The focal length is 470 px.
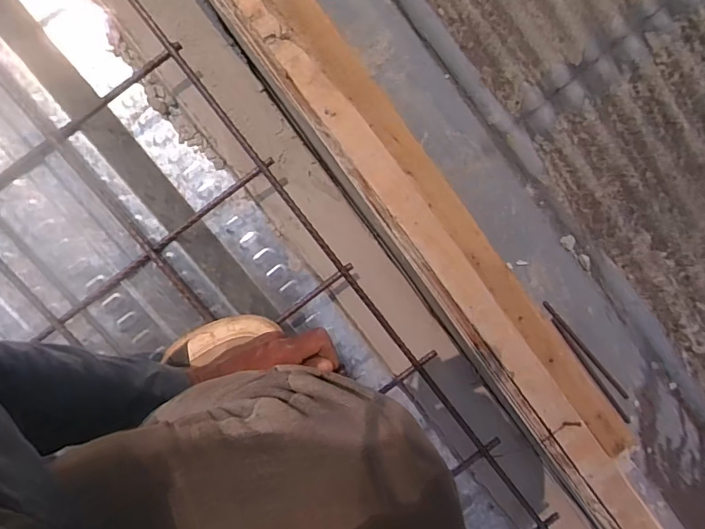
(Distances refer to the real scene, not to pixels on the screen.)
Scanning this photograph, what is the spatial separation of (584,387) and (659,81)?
2.123 feet

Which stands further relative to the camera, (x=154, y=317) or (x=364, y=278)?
(x=364, y=278)

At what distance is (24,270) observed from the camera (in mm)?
574

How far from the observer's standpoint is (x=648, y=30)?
3.141 feet

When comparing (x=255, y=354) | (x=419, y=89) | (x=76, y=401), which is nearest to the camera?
(x=76, y=401)

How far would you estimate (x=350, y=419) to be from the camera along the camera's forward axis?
198 mm

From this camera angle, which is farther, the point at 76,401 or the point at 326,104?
the point at 326,104

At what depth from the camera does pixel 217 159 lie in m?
0.575

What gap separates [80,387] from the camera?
35.6cm

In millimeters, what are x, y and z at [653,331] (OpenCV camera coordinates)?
(621, 137, 978)

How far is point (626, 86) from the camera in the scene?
94.2 cm

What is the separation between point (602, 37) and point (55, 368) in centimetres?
108.5

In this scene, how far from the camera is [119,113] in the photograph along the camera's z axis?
0.556 metres

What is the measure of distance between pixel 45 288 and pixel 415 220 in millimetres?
456

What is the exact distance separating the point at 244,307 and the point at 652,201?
84.6 cm

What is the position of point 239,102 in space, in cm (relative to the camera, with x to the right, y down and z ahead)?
(-13.4, -19.1, 56.1)

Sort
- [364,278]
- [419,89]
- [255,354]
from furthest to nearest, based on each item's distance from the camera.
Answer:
1. [419,89]
2. [364,278]
3. [255,354]

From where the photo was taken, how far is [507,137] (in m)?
0.918

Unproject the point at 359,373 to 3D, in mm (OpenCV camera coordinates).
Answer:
(9, 148, 642)

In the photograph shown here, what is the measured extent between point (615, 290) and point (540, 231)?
21.8 centimetres

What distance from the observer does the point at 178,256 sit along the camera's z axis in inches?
21.23

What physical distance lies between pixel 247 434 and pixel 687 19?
1.179 m
